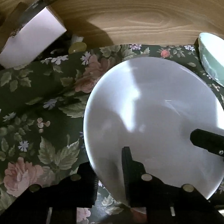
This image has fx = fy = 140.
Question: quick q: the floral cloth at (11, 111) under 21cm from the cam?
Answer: yes

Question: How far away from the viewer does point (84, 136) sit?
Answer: 8.9cm

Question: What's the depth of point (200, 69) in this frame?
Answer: 21.1cm

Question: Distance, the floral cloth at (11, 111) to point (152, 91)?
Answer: 14.4cm

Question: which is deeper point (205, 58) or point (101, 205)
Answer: point (205, 58)

